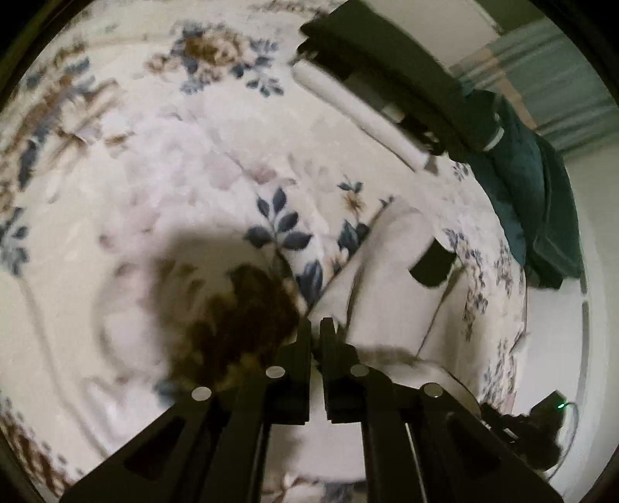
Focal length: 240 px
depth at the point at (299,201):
226 mm
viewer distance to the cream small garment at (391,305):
251 mm
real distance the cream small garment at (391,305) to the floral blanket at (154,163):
278 mm
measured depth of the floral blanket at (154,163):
161 mm
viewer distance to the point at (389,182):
305 mm
